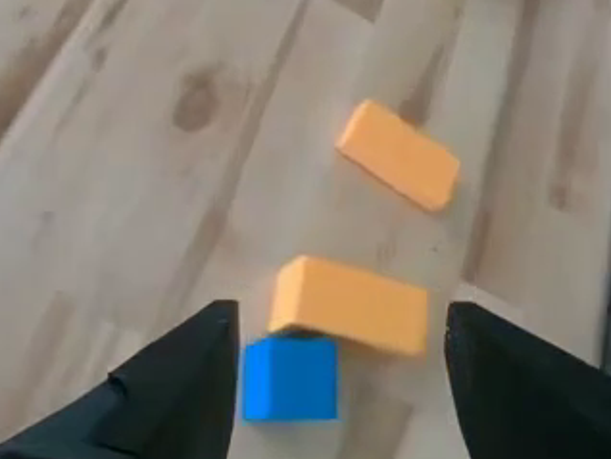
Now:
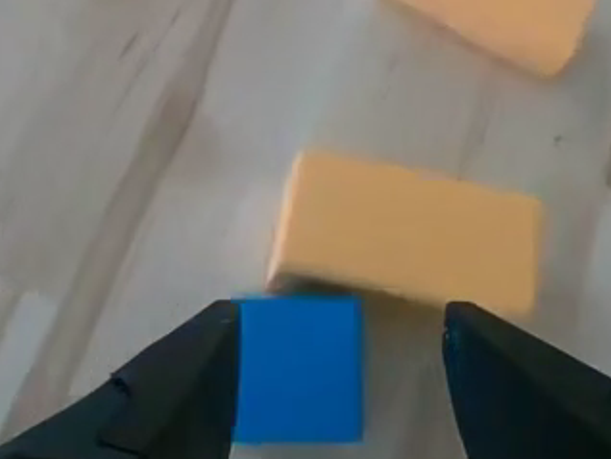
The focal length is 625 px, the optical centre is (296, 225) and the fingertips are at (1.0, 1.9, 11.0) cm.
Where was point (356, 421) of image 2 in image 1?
[335, 409]
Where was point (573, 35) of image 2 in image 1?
[447, 190]
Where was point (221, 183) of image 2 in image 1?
[241, 268]
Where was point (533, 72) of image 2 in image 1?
[423, 206]
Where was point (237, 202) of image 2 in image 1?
[251, 281]
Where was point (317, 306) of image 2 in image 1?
[306, 343]
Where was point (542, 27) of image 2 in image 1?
[430, 184]
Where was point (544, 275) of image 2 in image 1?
[429, 333]
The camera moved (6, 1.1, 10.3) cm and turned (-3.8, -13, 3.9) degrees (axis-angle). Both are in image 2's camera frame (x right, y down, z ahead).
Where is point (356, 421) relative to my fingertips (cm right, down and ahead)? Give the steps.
Match in image 1: (335, 409)
Lens distortion: small
Corrected for the turn = (335, 409) rotated by (3.8, 13, -3.9) degrees = (492, 363)
Disparity in x = 492 - 356 = 136 px
Pixels from centre = 492 - 296 = 196 px
Depth = (focal length * move right - pixels from centre * move ahead) / disparity = (625 * 6 - 196 * 10.3) / 136 = (3750 - 2018.8) / 136 = 1731.2 / 136 = 12.7 cm
Right of the camera = (x - centre x) * depth / focal length = (356 - 296) * 12.7 / 625 = 1.2 cm
Down from the camera = (y - centre y) * depth / focal length = (421 - 225) * 12.7 / 625 = 4.0 cm
Offset = (right, down, depth) - fingertips = (1.2, 4.0, 12.7) - (1.0, 1.9, 11.0) = (0.2, 2.1, 1.7) cm
Between the fingers? no
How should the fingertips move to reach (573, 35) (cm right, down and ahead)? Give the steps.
Match in image 1: (447, 190)
Lens distortion: small
Corrected for the turn = (447, 190) rotated by (3.8, 13, -3.9) degrees = (606, 127)
Disparity in y = 127 - 35 = 92 px
Pixels from centre = 127 - 225 = -98 px
Depth = (focal length * move down - pixels from centre * move ahead) / disparity = (625 * 1.1 - (-98) * 10.3) / 92 = (687.5 - (-1009.4)) / 92 = 1696.9 / 92 = 18.4 cm
Right of the camera = (x - centre x) * depth / focal length = (573 - 296) * 18.4 / 625 = 8.2 cm
Down from the camera = (y - centre y) * depth / focal length = (35 - 225) * 18.4 / 625 = -5.6 cm
Offset = (right, down, depth) - fingertips = (8.2, -5.6, 18.4) - (1.0, 1.9, 11.0) = (7.2, -7.5, 7.4) cm
Between the fingers? no
